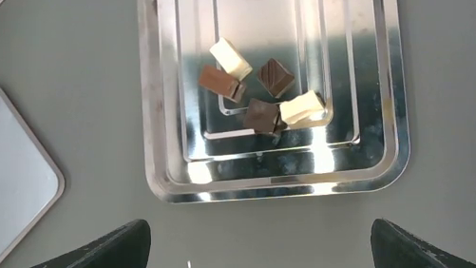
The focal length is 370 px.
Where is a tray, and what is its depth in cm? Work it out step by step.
Position in the image: (333, 34)
Opposite edges: (142, 74), (401, 63)
Apparent span = √((401 - 142)² + (74 - 63)²) = 259 px
Actual span ≈ 25.8 cm
Depth = focal length · actual span / apparent span = 370 · 25.8 / 259 = 36.9 cm
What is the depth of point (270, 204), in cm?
35.5
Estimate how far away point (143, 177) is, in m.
0.400
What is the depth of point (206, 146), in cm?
37.7
